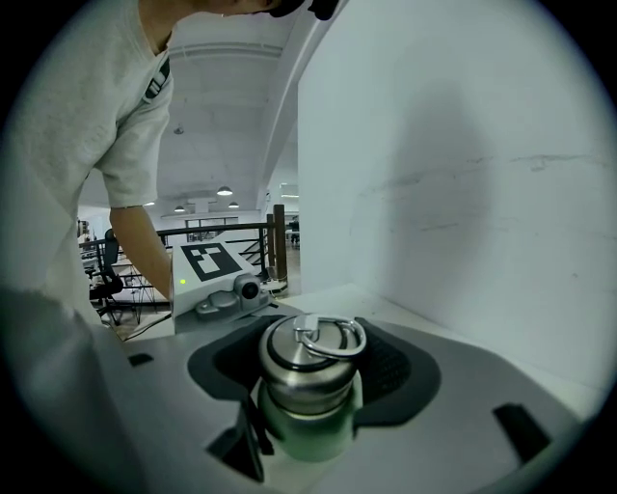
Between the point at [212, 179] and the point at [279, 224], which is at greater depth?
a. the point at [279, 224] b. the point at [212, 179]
b. the point at [212, 179]
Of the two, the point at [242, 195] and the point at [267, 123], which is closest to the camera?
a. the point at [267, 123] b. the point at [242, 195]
a. the point at [267, 123]
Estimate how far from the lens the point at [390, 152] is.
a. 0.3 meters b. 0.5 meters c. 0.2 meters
a. 0.3 meters
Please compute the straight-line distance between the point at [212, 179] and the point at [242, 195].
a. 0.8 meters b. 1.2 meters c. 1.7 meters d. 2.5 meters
b. 1.2 meters
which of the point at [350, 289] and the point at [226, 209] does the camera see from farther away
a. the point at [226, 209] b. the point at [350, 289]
a. the point at [226, 209]
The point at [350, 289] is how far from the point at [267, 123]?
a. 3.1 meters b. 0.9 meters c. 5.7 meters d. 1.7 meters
a. 3.1 meters
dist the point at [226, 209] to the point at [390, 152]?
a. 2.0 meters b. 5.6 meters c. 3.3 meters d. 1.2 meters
b. 5.6 meters
